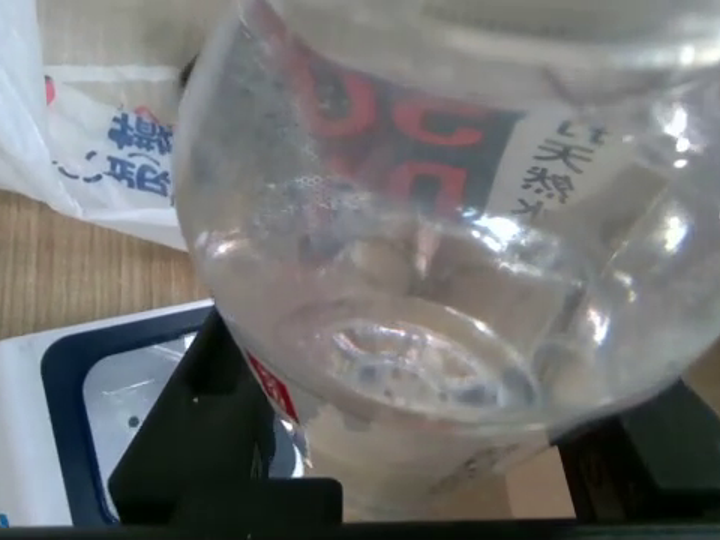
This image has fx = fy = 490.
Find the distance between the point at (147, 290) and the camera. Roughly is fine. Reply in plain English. The point at (147, 290) appears at a camera distance of 0.27 m.
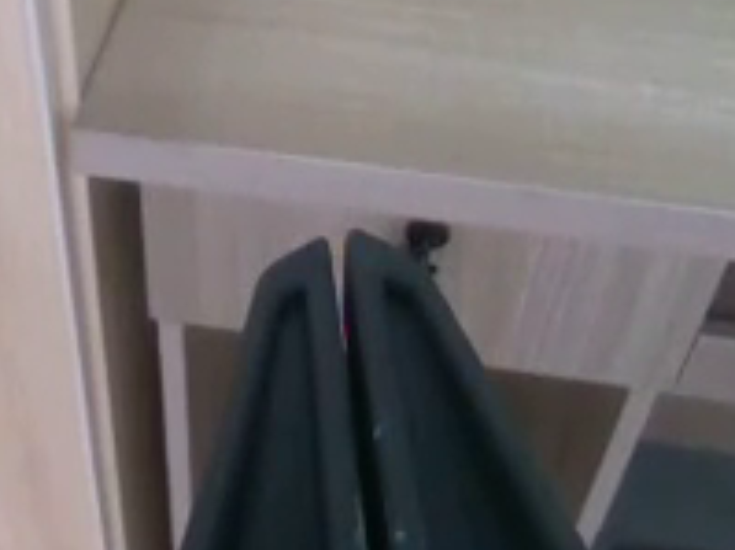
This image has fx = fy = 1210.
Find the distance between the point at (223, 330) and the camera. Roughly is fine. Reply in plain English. The point at (223, 330) appears at a camera distance of 0.68 m.
